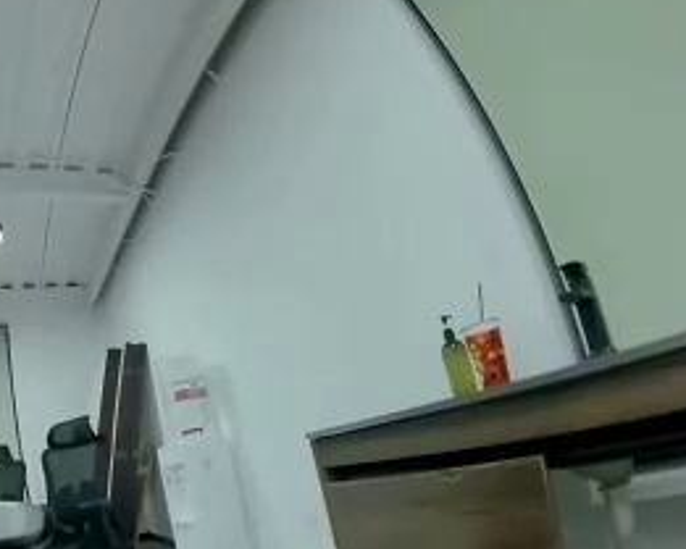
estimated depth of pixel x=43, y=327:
12 feet.
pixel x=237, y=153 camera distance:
7 feet.
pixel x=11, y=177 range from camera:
7 feet.
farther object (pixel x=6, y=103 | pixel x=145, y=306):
Pixel x=145, y=306.
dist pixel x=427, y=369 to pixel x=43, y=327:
14 feet.
